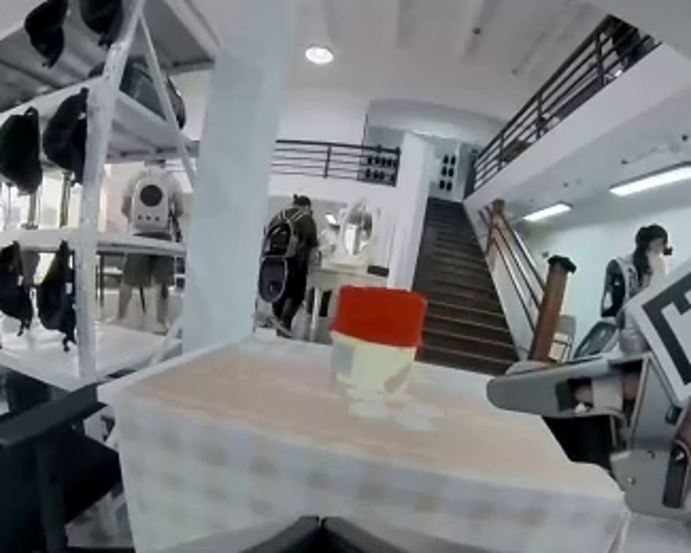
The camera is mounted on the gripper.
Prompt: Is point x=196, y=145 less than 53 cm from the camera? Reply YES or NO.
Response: NO

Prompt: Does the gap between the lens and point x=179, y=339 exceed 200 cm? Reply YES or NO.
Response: NO

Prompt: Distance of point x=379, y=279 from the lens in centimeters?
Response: 332.9 cm

